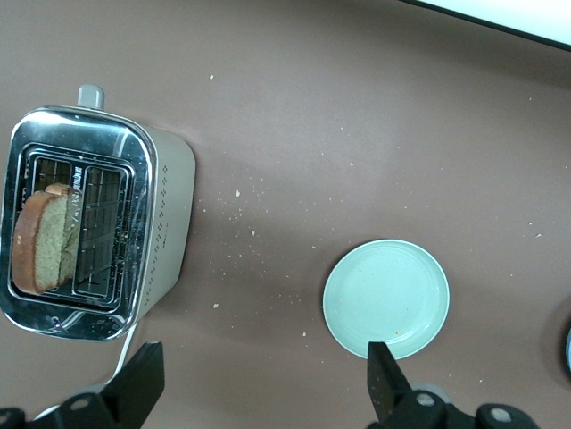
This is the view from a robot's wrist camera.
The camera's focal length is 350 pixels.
Q: Relative to the toaster, which way, right or left in the camera view, is the gripper's sideways misalignment?
[A] left [B] right
A: B
Q: To drag the plate at (387, 294) away from the centre of the photo, which way should it be pulled, right or left?
[A] right [B] left
A: A
